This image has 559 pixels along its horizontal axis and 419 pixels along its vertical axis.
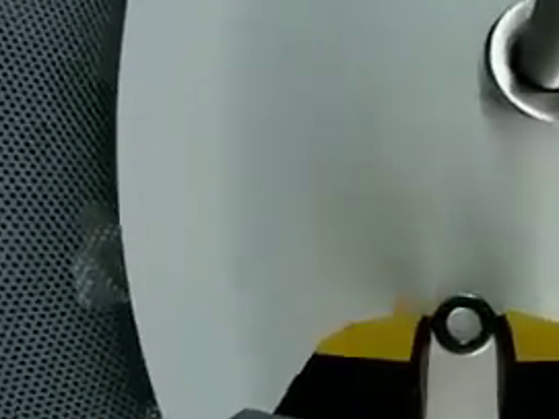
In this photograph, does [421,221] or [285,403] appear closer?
[285,403]

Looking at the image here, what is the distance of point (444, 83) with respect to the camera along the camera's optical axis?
0.409 ft

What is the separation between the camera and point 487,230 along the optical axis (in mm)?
121

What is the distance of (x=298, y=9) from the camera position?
0.470 feet

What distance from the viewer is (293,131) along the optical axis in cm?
14.3

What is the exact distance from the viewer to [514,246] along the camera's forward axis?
0.387ft

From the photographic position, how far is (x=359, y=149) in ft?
0.442

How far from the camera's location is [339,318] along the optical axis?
0.138 meters

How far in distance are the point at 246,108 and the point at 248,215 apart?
36 millimetres

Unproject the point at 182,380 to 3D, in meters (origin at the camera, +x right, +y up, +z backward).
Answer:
(-0.043, -0.067, -0.162)

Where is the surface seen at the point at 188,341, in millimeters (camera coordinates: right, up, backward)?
(-37, -50, -160)

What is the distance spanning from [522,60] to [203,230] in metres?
0.118

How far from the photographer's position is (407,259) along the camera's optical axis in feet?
0.426

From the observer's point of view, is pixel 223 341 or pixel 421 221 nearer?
pixel 421 221

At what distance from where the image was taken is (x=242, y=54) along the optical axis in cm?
15.1

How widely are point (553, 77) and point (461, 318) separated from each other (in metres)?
0.077

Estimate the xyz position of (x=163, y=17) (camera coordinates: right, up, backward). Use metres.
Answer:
(-0.053, 0.074, -0.165)

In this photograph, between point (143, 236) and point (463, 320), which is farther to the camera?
point (143, 236)

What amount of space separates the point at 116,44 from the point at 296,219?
0.123 m

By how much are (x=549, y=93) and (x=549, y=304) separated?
0.066m

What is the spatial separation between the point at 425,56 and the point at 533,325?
0.088 m

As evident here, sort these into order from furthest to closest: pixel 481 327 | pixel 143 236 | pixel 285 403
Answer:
pixel 143 236, pixel 481 327, pixel 285 403

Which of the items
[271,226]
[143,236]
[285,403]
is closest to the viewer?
[285,403]
